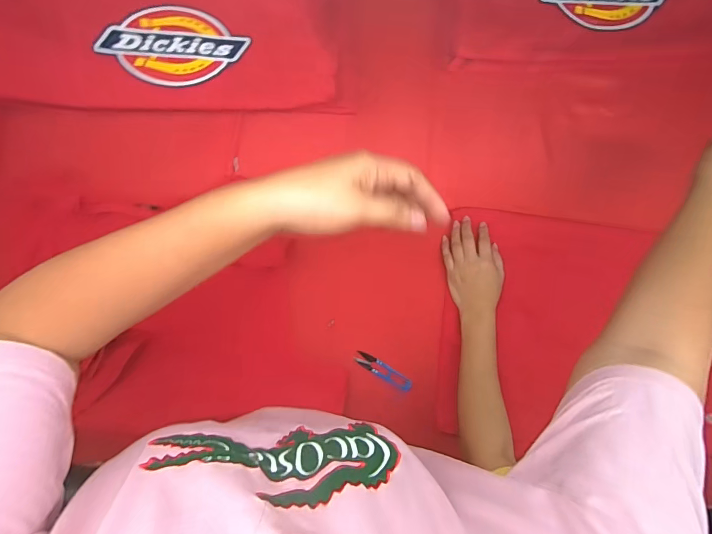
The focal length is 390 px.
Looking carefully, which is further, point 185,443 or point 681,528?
point 185,443

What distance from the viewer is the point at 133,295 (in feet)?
0.984

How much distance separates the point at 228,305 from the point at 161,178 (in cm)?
24.9

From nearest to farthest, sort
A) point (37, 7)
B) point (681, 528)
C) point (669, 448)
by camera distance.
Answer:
1. point (681, 528)
2. point (669, 448)
3. point (37, 7)

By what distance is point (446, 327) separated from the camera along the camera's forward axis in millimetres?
644

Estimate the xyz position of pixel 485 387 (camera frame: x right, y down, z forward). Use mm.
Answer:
(189, 176, 566)

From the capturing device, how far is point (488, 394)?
22.05 inches

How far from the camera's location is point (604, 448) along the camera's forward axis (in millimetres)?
269

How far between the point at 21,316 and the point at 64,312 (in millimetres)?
32

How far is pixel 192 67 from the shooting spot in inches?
24.62

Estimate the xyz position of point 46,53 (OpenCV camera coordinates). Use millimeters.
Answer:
(-478, -331, 601)

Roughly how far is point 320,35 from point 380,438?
58.6cm

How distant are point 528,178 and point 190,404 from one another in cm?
65.4

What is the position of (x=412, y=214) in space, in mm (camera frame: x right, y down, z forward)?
(48, -45, 330)

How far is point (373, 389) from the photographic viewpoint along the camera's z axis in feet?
2.078

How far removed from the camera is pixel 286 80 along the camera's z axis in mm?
625

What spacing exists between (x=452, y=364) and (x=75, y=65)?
0.766 meters

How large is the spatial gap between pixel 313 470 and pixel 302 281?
35.9 cm

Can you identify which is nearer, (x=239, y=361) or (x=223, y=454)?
(x=223, y=454)

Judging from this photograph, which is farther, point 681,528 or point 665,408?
point 665,408

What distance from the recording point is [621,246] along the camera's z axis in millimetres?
584

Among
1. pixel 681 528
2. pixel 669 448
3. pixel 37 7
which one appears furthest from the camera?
pixel 37 7

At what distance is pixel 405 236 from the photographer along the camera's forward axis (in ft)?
2.132
